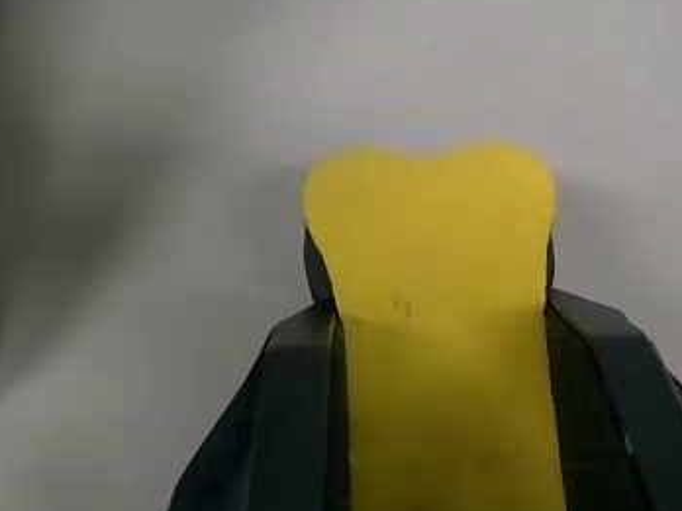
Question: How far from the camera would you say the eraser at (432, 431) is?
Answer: That's 87 mm.

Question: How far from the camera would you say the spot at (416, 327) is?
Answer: That's 92 mm.

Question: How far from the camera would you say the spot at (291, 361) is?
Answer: That's 79 mm.

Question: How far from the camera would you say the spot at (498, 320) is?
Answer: That's 92 mm.

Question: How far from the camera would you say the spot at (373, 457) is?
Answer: That's 86 mm.

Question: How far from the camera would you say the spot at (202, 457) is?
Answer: That's 70 mm.

